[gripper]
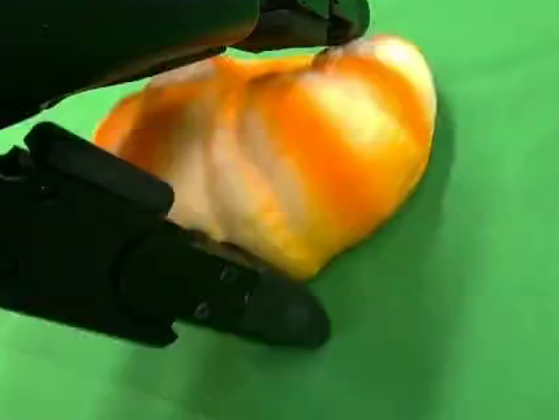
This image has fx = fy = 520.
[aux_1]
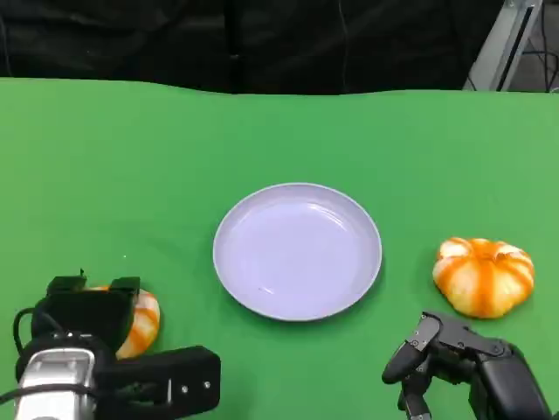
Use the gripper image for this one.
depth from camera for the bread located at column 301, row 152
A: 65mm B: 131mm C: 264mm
B
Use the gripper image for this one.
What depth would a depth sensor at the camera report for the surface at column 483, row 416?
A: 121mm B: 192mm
A
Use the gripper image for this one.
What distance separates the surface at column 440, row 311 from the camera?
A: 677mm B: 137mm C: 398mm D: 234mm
B
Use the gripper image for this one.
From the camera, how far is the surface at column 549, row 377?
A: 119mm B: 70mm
A
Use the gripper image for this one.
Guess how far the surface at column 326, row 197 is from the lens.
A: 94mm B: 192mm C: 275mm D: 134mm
D
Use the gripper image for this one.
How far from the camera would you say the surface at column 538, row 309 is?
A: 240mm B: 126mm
B
